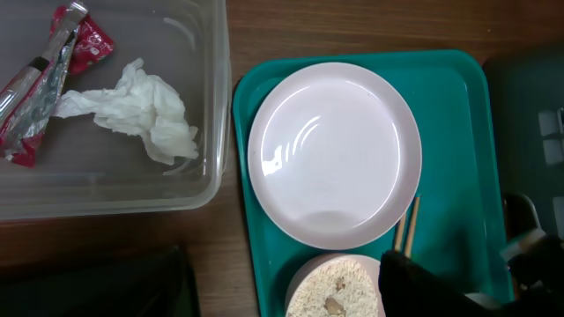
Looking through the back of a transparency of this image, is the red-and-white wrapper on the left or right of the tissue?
right
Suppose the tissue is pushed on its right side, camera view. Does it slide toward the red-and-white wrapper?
yes
